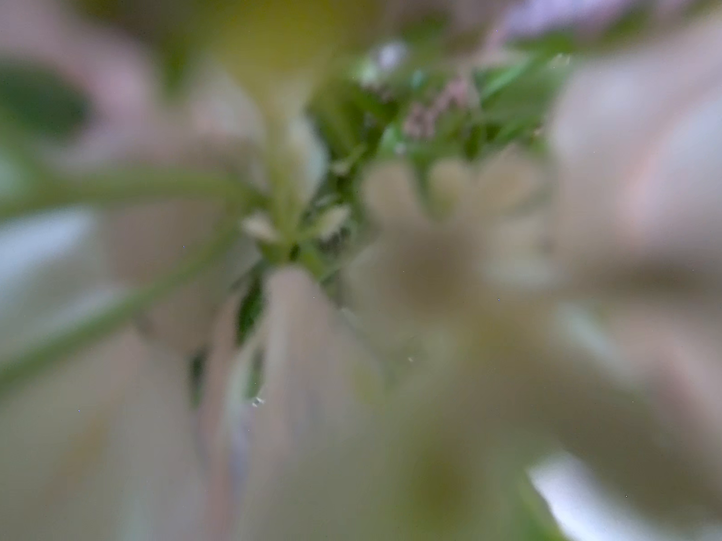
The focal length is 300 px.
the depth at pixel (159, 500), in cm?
Its depth is about 5.6 cm.
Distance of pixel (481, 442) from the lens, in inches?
Maybe 2.2 in.
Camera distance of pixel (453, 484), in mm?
It's 51 mm away.
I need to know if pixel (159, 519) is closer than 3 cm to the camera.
nope
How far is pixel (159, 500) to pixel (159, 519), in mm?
About 3 mm, straight-line.
